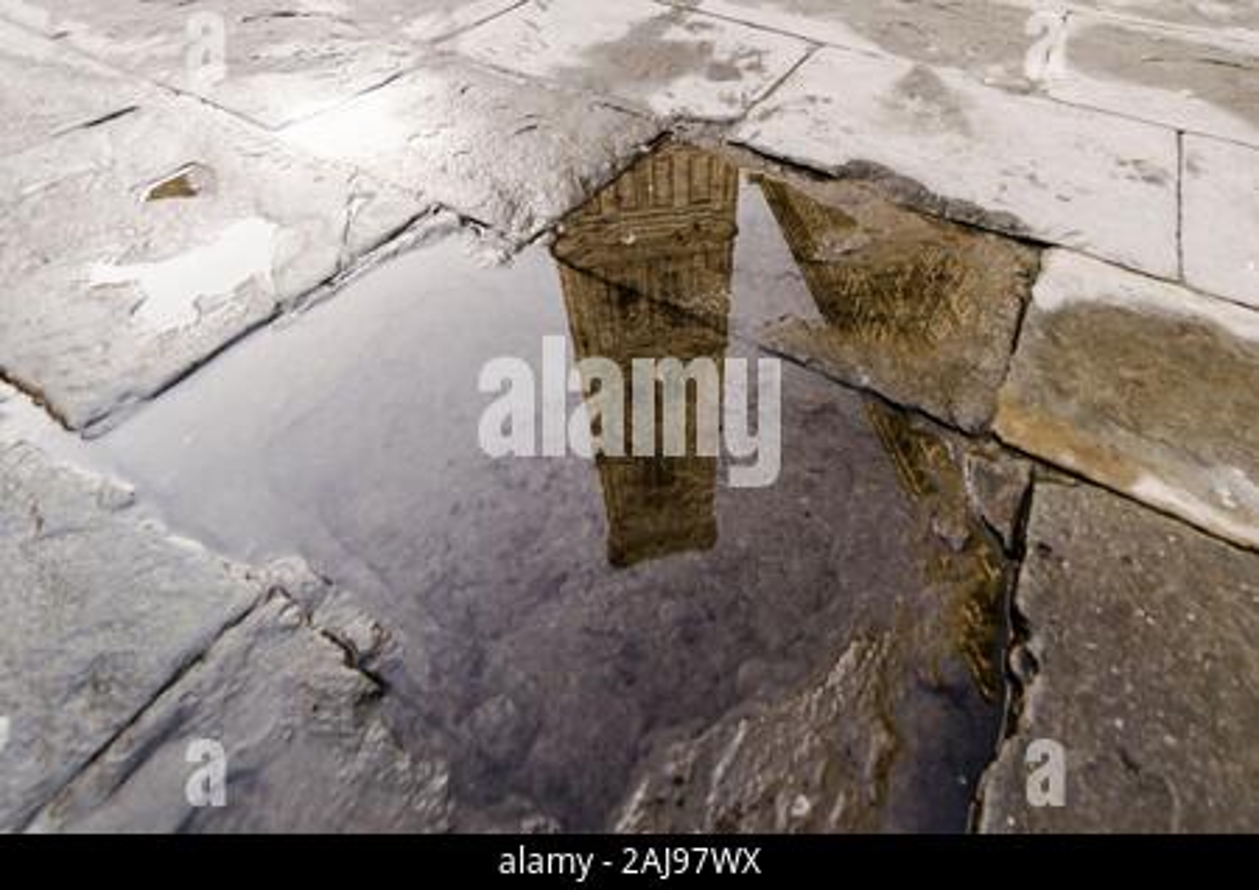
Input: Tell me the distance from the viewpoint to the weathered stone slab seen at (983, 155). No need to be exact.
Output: 1.29 m.
